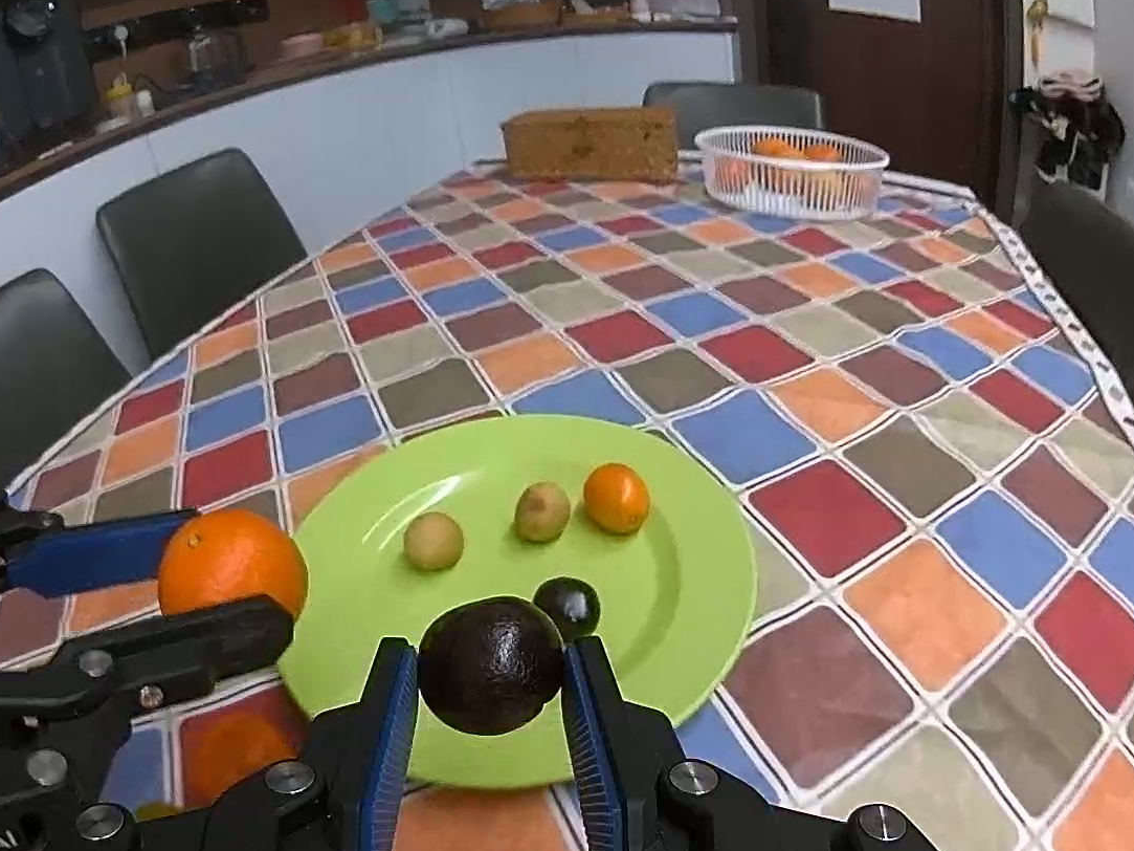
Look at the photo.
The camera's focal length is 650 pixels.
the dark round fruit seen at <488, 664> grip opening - 2.6 cm.
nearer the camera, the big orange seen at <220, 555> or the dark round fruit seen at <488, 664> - The dark round fruit.
